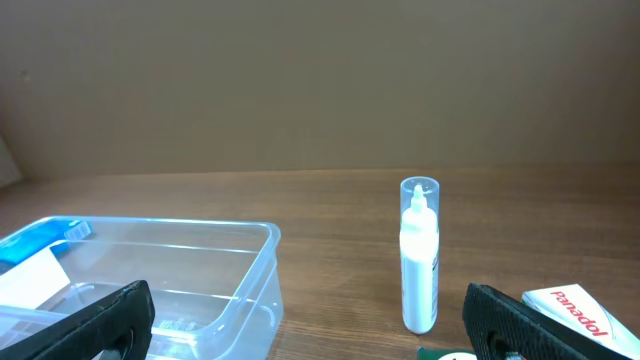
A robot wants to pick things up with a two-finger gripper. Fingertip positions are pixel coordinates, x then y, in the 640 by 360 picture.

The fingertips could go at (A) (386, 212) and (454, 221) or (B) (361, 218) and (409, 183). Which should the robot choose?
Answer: A

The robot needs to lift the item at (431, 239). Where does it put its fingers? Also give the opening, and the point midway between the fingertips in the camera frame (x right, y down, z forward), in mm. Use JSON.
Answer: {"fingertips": [[387, 220], [451, 224]], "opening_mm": 50, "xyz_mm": [82, 35, 263]}

